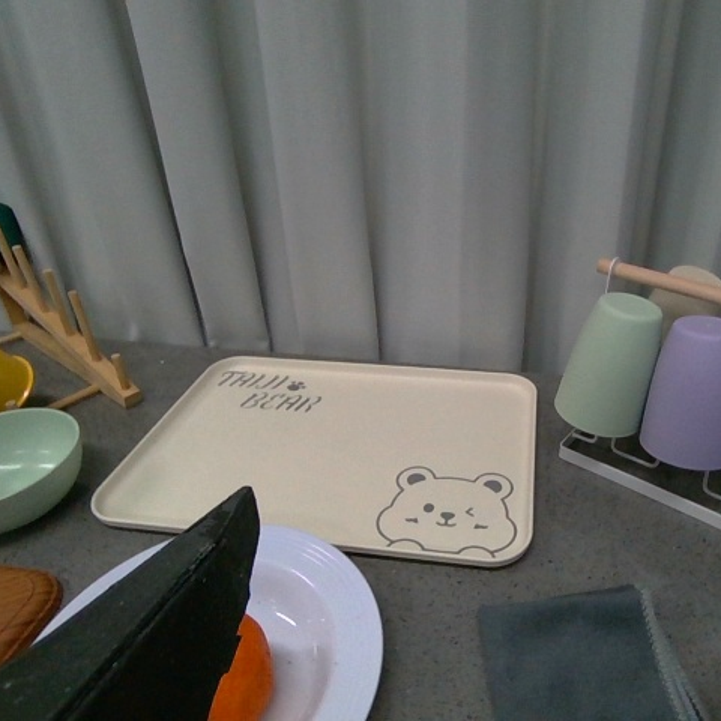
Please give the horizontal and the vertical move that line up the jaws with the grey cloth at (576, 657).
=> right by 3.0 inches and down by 11.3 inches
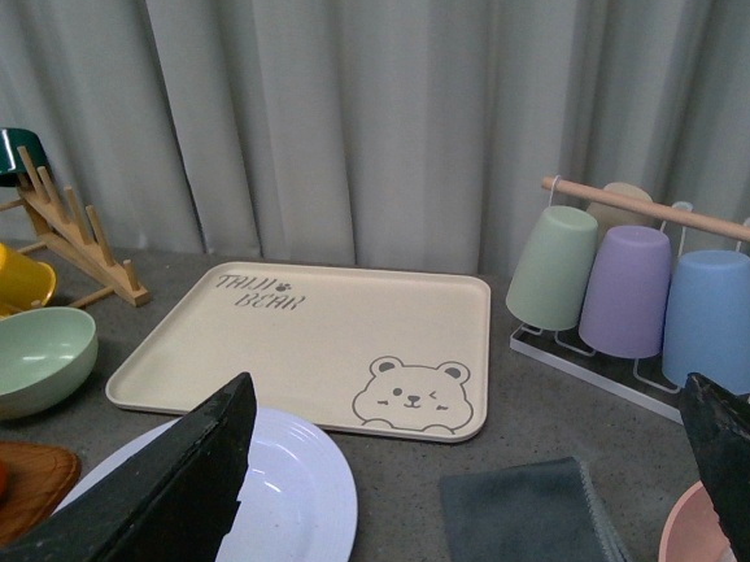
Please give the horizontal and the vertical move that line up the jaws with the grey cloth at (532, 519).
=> right by 3.1 inches and down by 11.3 inches
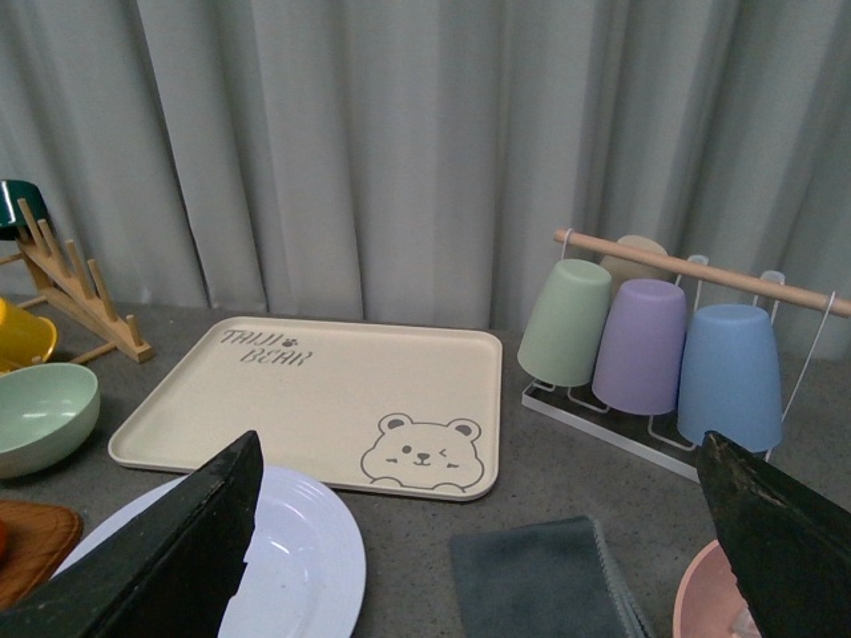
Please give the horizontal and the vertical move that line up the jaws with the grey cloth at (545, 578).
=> right by 3.2 inches and down by 11.3 inches
